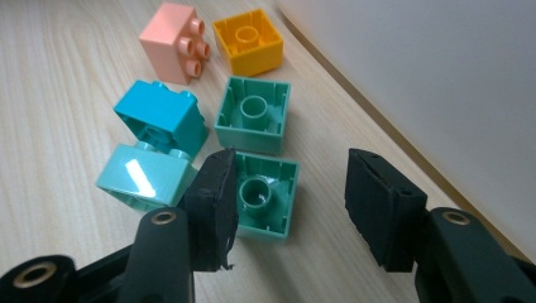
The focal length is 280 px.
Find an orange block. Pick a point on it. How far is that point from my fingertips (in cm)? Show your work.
Where the fingertips would meet: pixel (289, 167), depth ≈ 11.2 cm
Orange block: pixel (176, 47), depth ≈ 14.3 cm
Ahead = object depth − fingertip depth = 14.3 − 11.2 = 3.1 cm
Right of the fingertips ≈ -5.7 cm
Down from the fingertips ≈ -6.1 cm
Distance = √(ahead² + right² + down²) = √(3.1² + (-5.7)² + (-6.1)²) = 8.9 cm
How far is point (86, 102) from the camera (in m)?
0.161
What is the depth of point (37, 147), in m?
0.147
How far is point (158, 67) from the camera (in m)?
0.158
